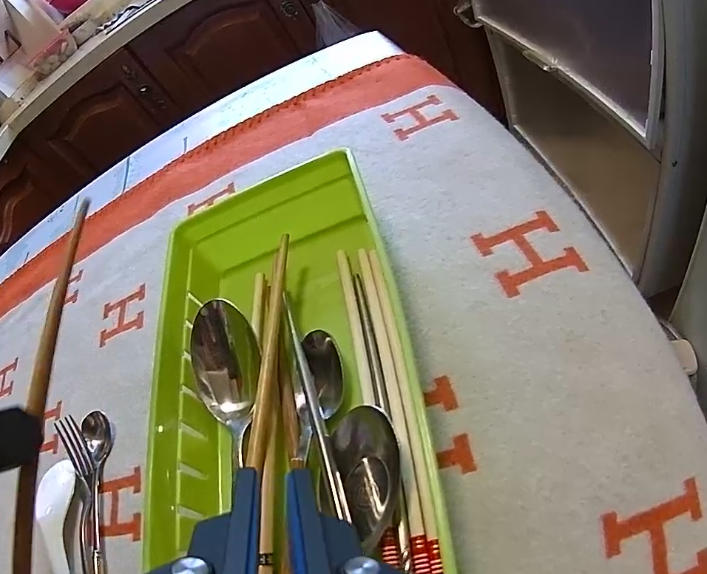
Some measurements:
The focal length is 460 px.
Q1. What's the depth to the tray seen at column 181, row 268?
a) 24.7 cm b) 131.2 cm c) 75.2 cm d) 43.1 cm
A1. a) 24.7 cm

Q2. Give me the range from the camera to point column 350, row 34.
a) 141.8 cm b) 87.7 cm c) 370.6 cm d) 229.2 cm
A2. b) 87.7 cm

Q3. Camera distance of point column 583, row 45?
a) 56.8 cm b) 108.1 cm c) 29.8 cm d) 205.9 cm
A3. a) 56.8 cm

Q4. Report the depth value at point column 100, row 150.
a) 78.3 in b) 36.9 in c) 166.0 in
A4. b) 36.9 in

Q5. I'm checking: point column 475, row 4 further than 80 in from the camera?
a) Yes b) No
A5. b) No

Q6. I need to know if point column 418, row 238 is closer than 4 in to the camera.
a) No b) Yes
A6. a) No

